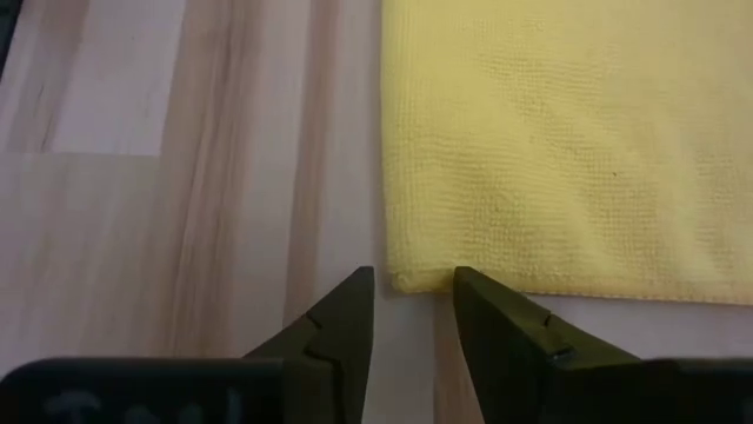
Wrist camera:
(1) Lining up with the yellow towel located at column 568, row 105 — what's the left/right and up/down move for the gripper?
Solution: Right: 5.5 cm; up: 4.5 cm.
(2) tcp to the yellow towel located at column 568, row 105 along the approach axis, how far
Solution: 4.0 cm.
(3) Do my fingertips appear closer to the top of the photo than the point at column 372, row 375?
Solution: Yes.
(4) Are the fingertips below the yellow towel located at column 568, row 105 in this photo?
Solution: Yes.
